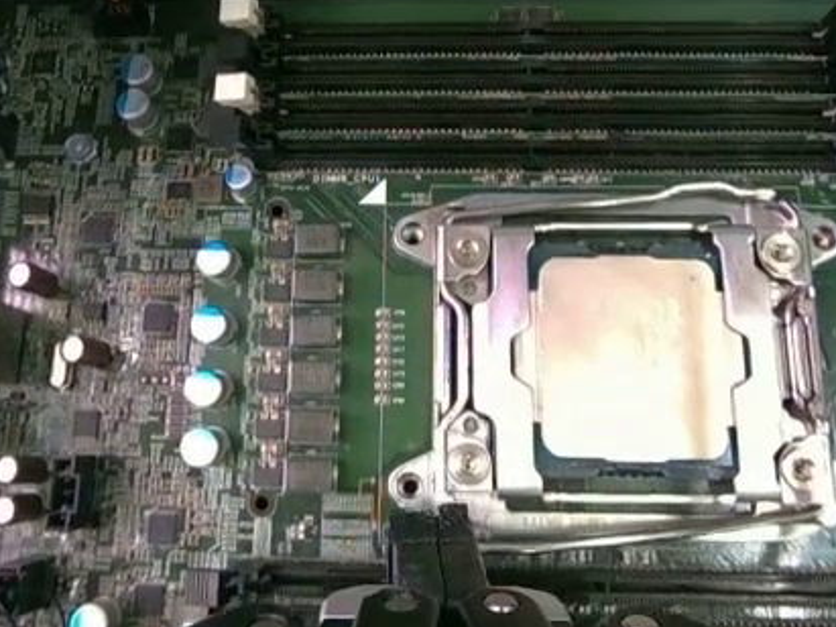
The pale silver-grey square cpu @ 627,353 lies, in relation to the thin silvery cpu cover @ 479,345, on the right side of it in the image.
From the camera's view, relative to the dark green motherboard @ 328,345, the thin silvery cpu cover @ 479,345 is on the right.
